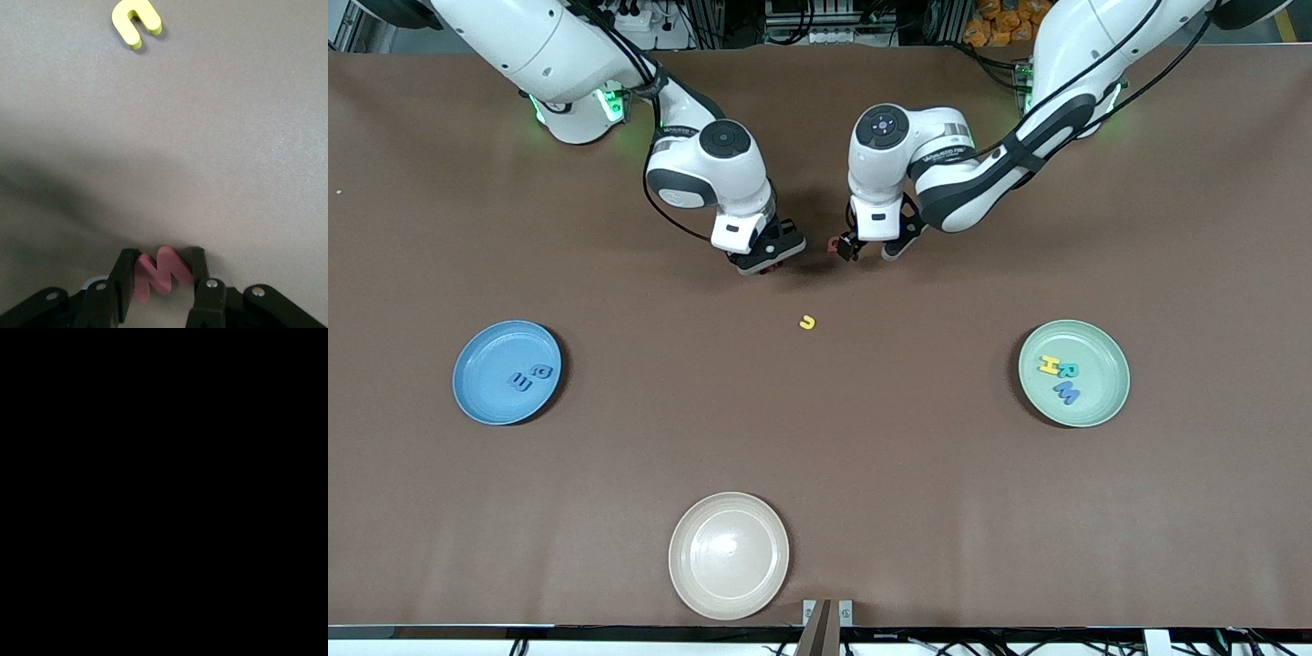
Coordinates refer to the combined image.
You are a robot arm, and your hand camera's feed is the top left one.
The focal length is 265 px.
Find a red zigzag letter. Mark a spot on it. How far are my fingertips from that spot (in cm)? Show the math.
Where the fingertips would meet: at (163, 261), depth ≈ 16.4 cm
Red zigzag letter: at (162, 271), depth ≈ 15.2 cm
Forward = object depth - fingertip depth = 15.2 - 16.4 = -1.2 cm
Right of the fingertips ≈ 0.1 cm
Down from the fingertips ≈ 0.1 cm
Straight-line distance = √(forward² + right² + down²) = √((-1.2)² + 0.1² + 0.1²) = 1.2 cm
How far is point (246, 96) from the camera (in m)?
0.155
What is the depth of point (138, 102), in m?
0.158
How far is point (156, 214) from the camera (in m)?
0.158
